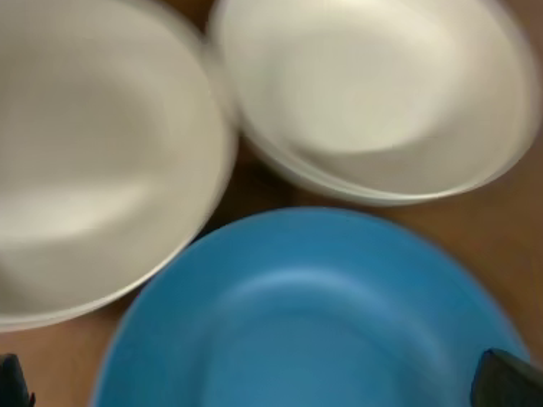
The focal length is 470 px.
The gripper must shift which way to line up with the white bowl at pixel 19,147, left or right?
Left
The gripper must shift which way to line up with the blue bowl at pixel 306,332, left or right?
Right
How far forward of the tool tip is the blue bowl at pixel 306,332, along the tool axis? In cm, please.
12.8 centimeters
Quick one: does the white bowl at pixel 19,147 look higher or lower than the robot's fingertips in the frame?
Higher
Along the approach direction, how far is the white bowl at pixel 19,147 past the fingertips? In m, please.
0.198 meters
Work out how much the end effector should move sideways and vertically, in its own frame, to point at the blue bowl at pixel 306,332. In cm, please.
2.8 centimeters right and 9.8 centimeters down
